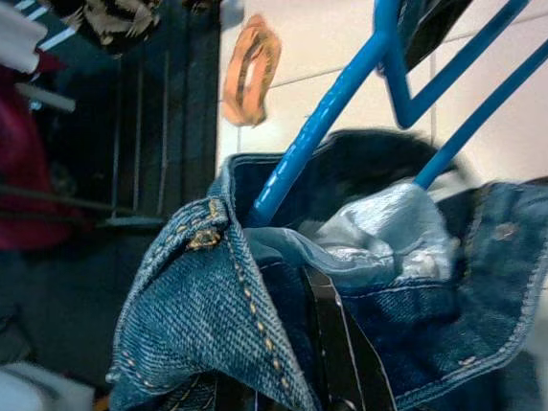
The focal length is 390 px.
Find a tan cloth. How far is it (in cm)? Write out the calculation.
Pixel: (257, 47)
Endpoints: (239, 124), (263, 19)
Span in pixels = √((263 − 239)² + (124 − 19)²) = 108 px
Physical span ≈ 32.6 cm
Depth = focal length × physical span / span in pixels = 390 × 32.6 / 108 = 117.7 cm
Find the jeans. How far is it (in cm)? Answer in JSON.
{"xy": [216, 301], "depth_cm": 6.7}
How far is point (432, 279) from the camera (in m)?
0.147
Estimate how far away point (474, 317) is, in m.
0.145
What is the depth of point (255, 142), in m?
1.152
